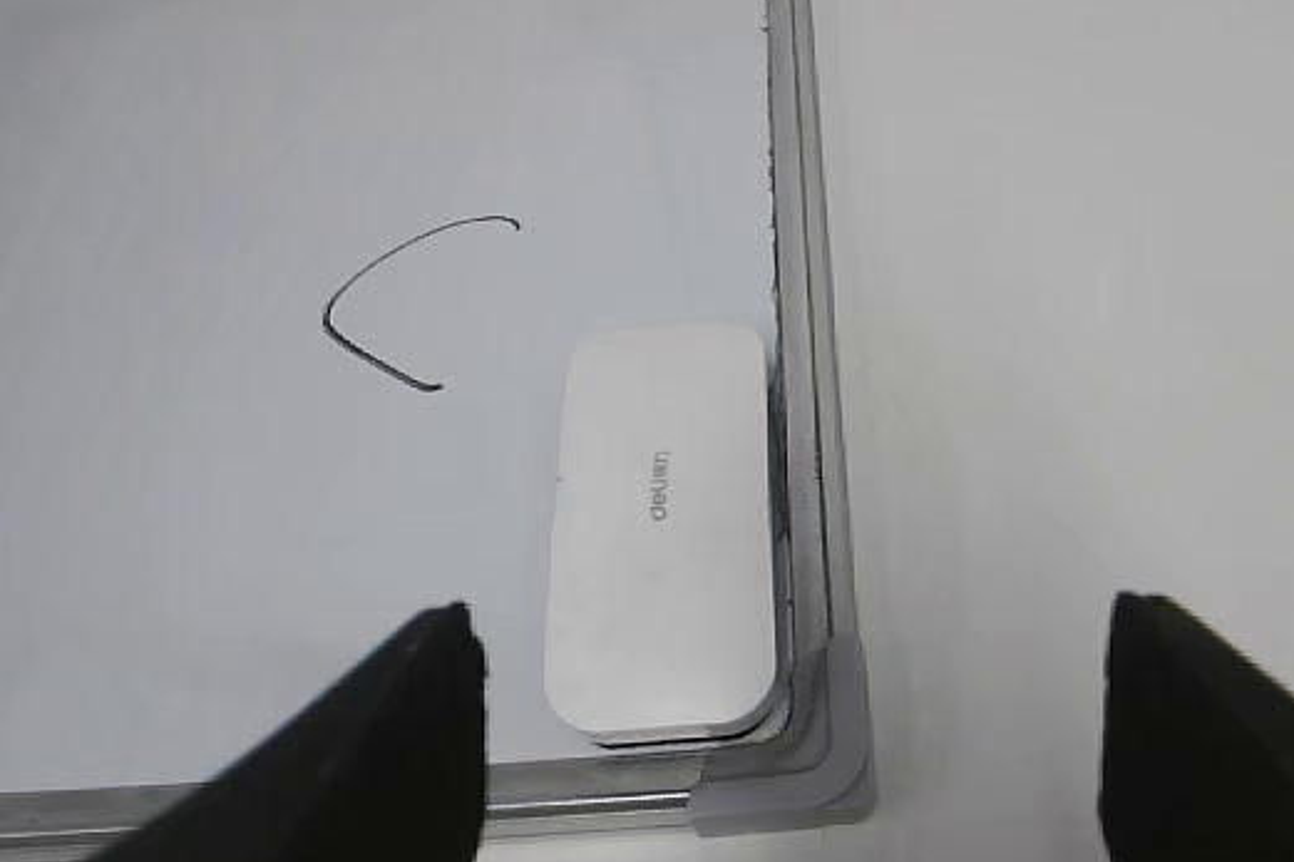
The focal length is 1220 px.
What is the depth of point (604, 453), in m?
0.351
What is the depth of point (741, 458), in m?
0.345
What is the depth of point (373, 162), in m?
0.474
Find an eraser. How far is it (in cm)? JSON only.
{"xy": [659, 525], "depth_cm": 33.3}
